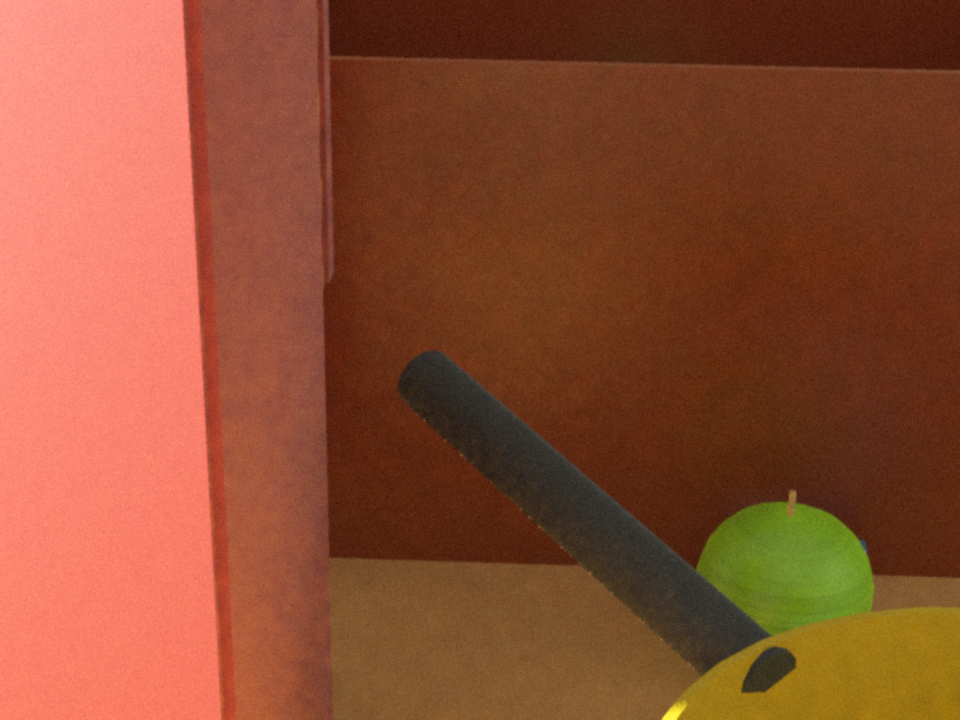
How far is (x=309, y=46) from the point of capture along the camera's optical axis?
0.499 m

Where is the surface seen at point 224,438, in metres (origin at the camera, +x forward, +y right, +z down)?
(0.399, -0.060, 0.019)

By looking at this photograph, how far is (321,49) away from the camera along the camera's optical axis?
0.586 metres

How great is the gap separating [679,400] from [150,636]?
1.096ft

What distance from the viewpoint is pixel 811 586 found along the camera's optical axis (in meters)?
0.626

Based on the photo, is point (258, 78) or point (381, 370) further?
point (381, 370)

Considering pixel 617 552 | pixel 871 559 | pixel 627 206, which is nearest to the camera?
pixel 617 552

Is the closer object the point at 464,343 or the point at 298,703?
the point at 298,703

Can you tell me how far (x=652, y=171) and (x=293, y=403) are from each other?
22.6 centimetres

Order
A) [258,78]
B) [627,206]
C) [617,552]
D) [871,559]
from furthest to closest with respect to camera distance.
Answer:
[871,559] → [627,206] → [617,552] → [258,78]

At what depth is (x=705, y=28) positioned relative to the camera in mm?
896

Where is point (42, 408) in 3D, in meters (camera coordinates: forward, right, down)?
(0.393, -0.102, 0.011)

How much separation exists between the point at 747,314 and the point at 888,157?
84mm

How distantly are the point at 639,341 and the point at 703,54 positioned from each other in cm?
26.6

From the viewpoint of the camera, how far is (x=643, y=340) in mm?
692

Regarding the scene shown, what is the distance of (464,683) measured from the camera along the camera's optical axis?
2.133 ft

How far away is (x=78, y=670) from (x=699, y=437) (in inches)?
13.73

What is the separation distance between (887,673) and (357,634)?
256 millimetres

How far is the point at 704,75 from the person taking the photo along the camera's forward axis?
0.649 meters

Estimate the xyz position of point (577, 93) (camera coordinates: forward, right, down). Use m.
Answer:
(0.653, 0.038, -0.103)

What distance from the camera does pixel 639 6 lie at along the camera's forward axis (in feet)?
2.928

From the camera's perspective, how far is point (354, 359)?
701 millimetres
